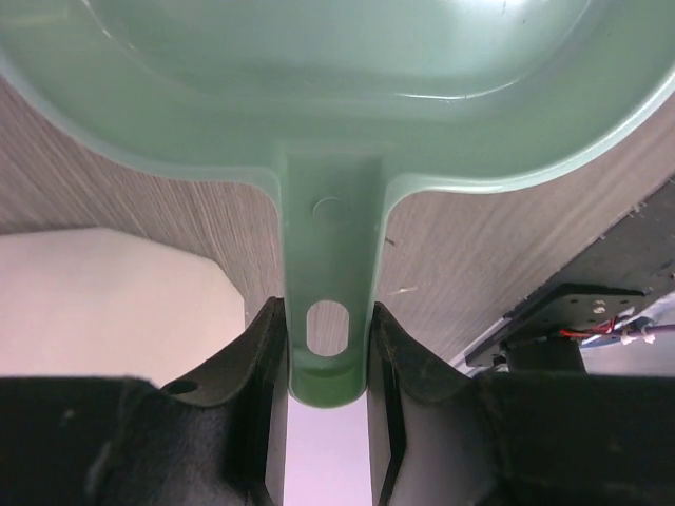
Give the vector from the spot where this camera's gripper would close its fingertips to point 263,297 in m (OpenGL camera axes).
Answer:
(-0.053, -0.013, -0.159)

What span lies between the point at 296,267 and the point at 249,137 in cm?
3.3

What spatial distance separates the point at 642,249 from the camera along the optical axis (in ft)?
0.82

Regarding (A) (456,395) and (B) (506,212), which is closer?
(A) (456,395)

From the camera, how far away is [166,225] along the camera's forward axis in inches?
8.67

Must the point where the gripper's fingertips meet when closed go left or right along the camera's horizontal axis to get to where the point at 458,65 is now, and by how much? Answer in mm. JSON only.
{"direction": "right", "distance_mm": 33}

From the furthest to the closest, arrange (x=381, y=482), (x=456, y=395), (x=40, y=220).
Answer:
(x=40, y=220), (x=381, y=482), (x=456, y=395)

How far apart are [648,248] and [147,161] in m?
0.28

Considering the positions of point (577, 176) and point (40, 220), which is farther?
point (40, 220)

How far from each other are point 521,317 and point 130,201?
0.31 meters

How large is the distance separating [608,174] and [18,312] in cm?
28.3

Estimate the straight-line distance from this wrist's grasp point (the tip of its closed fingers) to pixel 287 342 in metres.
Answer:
0.04

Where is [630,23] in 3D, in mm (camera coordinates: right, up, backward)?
(60, 48, -84)

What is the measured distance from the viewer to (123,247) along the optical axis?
0.22 metres

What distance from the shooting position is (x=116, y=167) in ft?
0.59

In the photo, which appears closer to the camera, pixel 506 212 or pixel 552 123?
pixel 552 123

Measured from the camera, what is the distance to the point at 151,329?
0.680 ft

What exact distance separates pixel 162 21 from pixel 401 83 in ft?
0.19

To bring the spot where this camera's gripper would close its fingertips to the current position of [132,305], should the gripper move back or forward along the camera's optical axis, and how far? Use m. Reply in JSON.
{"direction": "forward", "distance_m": 0.058}

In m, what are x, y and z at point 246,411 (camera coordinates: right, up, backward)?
(-0.014, -0.023, -0.062)

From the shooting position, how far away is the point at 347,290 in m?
0.11

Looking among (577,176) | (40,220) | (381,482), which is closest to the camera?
(381,482)

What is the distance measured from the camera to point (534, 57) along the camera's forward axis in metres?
0.10

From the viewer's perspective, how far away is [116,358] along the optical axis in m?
0.19

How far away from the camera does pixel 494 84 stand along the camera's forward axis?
10.2 cm

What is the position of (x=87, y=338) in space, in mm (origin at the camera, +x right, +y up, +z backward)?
(-116, -39, -189)

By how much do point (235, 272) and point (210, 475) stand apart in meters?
0.23
